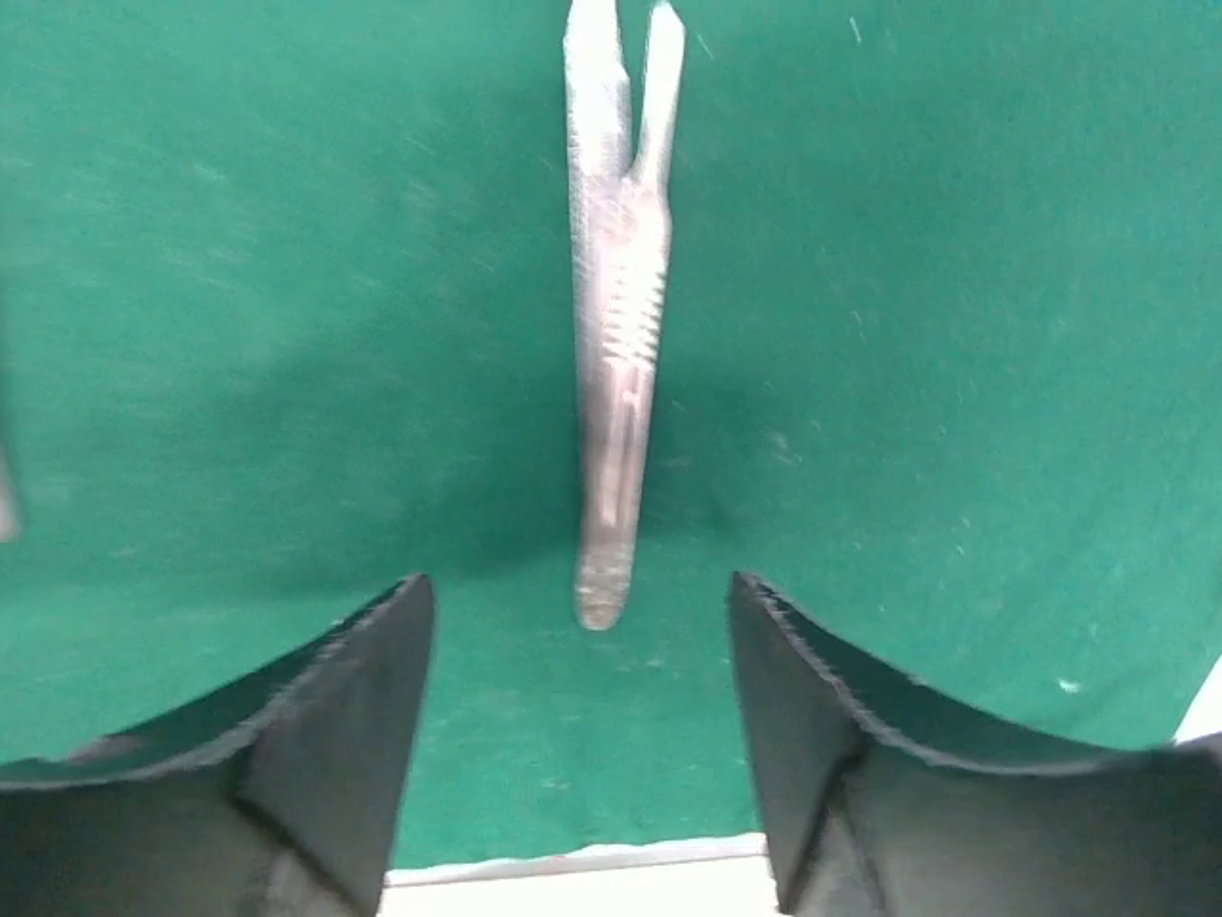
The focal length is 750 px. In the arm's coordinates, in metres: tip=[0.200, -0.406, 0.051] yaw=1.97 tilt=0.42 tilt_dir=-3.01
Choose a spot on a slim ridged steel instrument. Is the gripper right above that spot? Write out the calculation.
Slim ridged steel instrument: pixel (634, 237)
Spot straight below the gripper: (572, 516)
Gap right in the picture ≈ 0.013 m
Gap up in the picture ≈ 0.063 m
Picture right, in the arm's axes = (cos(yaw), sin(yaw)) = (cos(1.97), sin(1.97)) = (-0.389, 0.921)
Picture up, in the arm's axes = (-sin(yaw), cos(yaw)) = (-0.921, -0.389)
Move = gap right × picture right + gap up × picture up = 0.013 × (-0.389, 0.921) + 0.063 × (-0.921, -0.389) = (-0.063, -0.013) m
Target = tip + move = (0.200, -0.406) + (-0.063, -0.013) = (0.137, -0.419) m
Length of the move = √((-0.063)² + (-0.013)²) = 0.064 m
Lined up (within 0.02 m)? 0.064 ≥ 0.02, so no
